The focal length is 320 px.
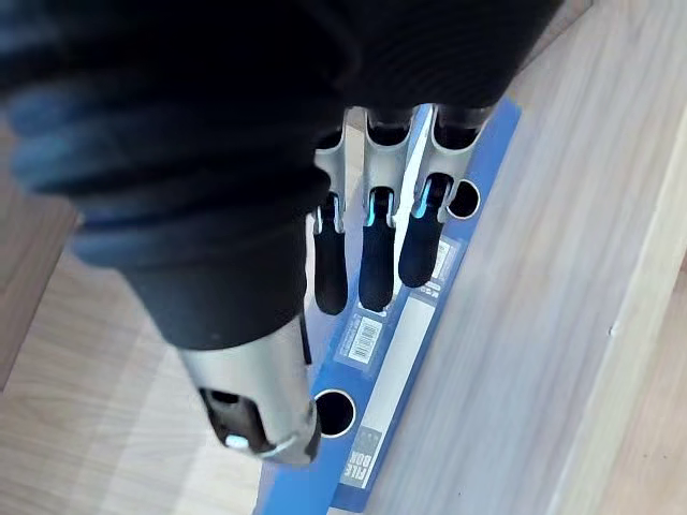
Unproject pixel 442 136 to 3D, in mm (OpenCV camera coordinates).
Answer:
(37, -45, 110)

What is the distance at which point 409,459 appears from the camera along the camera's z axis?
206mm

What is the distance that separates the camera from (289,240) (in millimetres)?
64

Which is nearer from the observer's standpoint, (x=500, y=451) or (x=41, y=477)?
(x=500, y=451)

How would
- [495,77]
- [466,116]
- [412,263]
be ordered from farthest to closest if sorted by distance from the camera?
[412,263] > [466,116] > [495,77]

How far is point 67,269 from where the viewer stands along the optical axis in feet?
1.189

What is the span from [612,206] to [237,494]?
469 mm

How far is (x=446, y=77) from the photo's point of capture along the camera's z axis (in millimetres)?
71

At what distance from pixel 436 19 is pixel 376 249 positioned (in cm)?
10.0

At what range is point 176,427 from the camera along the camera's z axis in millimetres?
385

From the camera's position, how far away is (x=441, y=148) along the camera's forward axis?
0.373 feet

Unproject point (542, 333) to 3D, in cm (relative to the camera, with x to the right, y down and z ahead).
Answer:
(9.6, 3.0, 14.9)

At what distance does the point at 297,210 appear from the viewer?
0.060 metres

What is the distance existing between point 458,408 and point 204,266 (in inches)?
6.84

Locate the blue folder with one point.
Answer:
(424,311)

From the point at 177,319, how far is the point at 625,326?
0.508 ft

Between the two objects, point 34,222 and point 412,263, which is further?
point 34,222

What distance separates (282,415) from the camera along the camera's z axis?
0.075 meters
